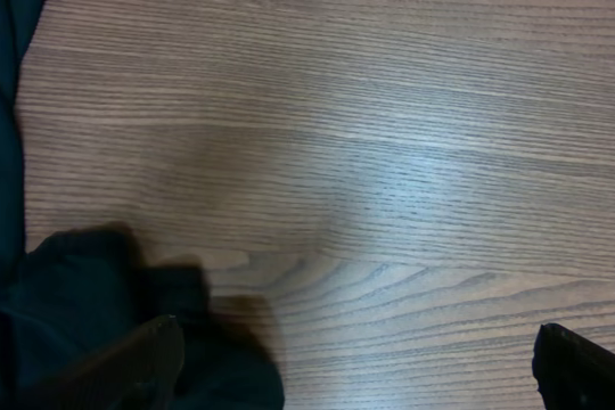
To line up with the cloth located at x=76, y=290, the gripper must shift left.
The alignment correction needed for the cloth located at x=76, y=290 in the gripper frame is 6.8 inches to the left and 2.9 inches down.
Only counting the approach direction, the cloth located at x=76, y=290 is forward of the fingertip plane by 4.2 inches.
